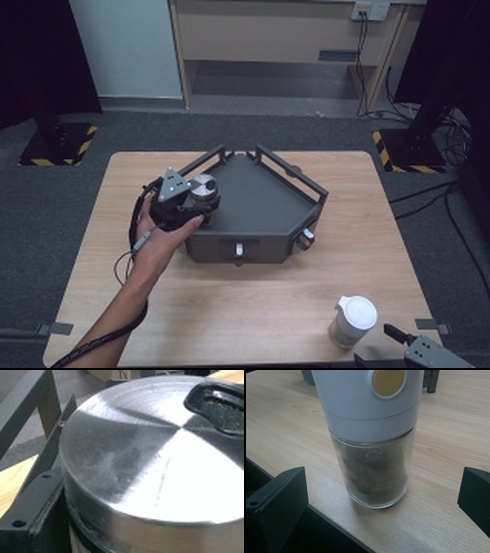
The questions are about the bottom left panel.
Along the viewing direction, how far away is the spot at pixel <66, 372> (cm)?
202.3 cm or so.
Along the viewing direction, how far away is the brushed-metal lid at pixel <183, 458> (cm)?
6.5 cm or so.
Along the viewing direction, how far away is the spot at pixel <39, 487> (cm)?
8.3 cm or so.
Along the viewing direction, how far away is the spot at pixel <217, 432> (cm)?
7.1 cm or so.
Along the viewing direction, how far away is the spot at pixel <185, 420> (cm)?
7.5 cm or so.
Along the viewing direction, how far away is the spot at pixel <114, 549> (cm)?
6.2 cm or so.
